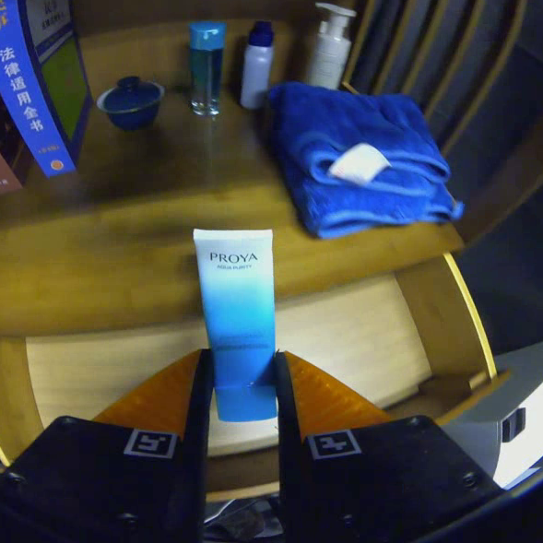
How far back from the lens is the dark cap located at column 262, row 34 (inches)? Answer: Approximately 10.1 inches.
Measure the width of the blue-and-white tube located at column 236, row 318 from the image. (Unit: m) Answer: Approximately 0.033 metres.
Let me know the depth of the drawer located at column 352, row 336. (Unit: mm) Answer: Approximately 324 millimetres.
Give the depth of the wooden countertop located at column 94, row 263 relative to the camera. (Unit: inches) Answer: Approximately 8.9 inches.
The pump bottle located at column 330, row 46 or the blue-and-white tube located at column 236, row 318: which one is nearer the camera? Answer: The blue-and-white tube.
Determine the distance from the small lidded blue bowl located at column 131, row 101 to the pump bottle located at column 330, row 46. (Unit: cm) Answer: Approximately 23.6 centimetres.
